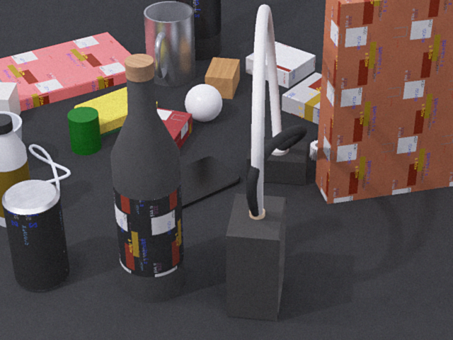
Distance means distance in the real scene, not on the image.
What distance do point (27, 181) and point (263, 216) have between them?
283 mm

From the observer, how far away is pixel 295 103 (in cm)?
144.6

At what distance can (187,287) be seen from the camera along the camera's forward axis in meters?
1.13

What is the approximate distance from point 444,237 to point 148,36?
1.911 ft

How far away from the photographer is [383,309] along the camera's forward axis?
1.10 metres

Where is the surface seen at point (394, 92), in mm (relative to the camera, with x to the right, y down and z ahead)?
(213, -98, 1191)

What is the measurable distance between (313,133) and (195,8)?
12.32 inches

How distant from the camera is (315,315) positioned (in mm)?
1092

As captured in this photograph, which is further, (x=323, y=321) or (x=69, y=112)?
(x=69, y=112)

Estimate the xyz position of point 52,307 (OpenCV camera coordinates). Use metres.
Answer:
(-0.204, 0.162, 1.105)

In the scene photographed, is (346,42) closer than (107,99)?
Yes

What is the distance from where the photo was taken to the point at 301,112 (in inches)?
57.02

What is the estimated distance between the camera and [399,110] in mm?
1208

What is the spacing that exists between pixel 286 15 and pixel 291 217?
62.1 cm

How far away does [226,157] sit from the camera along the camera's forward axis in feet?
4.47

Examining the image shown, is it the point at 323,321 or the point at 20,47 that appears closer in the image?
the point at 323,321

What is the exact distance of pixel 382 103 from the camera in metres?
1.20

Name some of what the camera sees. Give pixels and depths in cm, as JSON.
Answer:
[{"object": "can", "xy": [36, 234], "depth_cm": 107.7}, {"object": "cylinder", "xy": [84, 130], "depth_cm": 134.7}]
